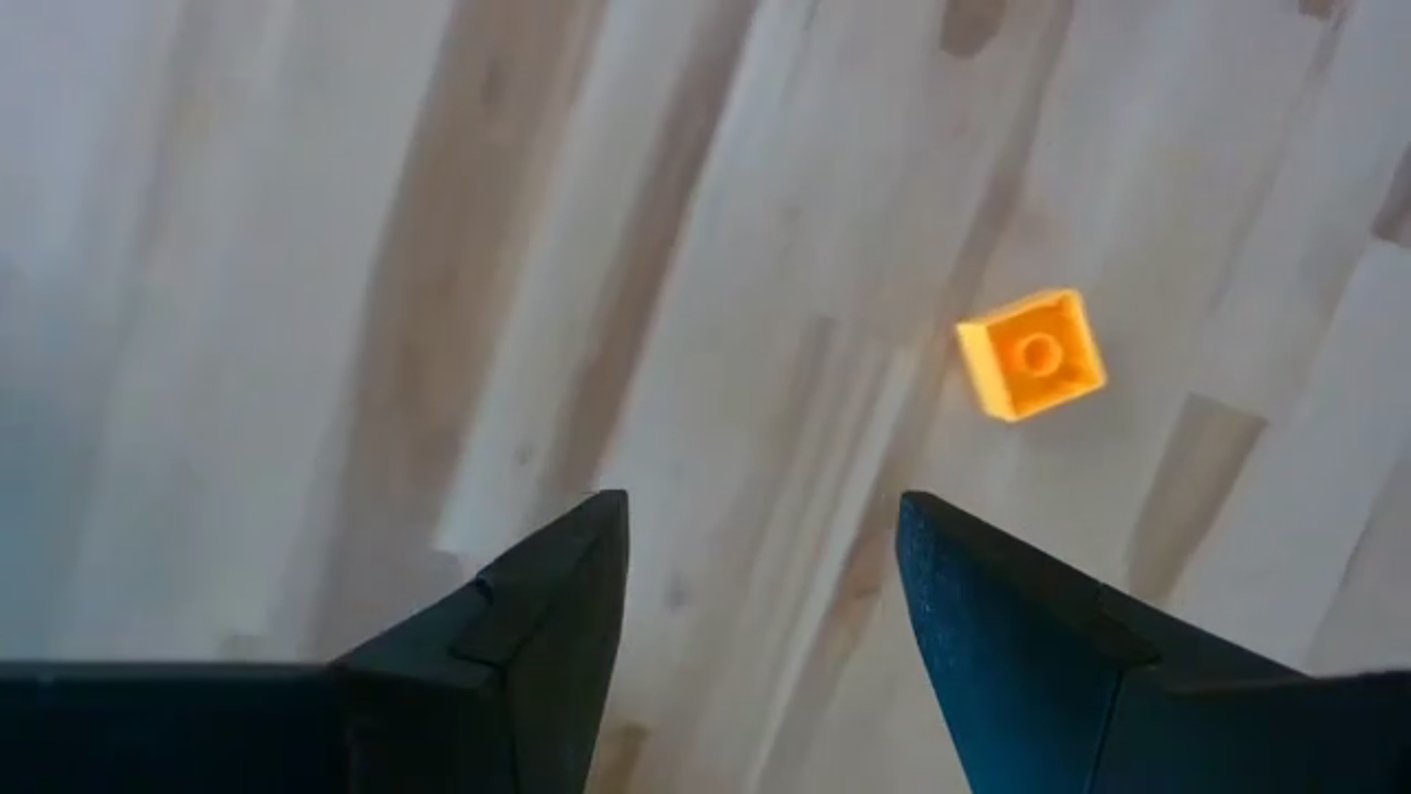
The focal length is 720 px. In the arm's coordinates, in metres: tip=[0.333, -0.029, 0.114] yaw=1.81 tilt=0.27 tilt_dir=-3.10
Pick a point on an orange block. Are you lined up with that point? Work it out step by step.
Orange block: at (1026, 345)
Spot straight below the gripper: (722, 427)
Error right in the image ≈ 0.094 m
Error up in the image ≈ 0.026 m
Image right, in the arm's axes = (cos(yaw), sin(yaw)) = (cos(1.81), sin(1.81)) = (-0.237, 0.972)
Image up, in the arm's axes = (-sin(yaw), cos(yaw)) = (-0.972, -0.237)
Move = error right · image right + error up · image up = 0.094 · (-0.237, 0.972) + 0.026 · (-0.972, -0.237) = (-0.048, 0.085) m
Target = tip + move = (0.333, -0.029) + (-0.048, 0.085) = (0.285, 0.056) m
Distance to move = √((-0.048)² + 0.085²) = 0.098 m
Lined up (within 0.02 m)? 0.098 ≥ 0.02, so no
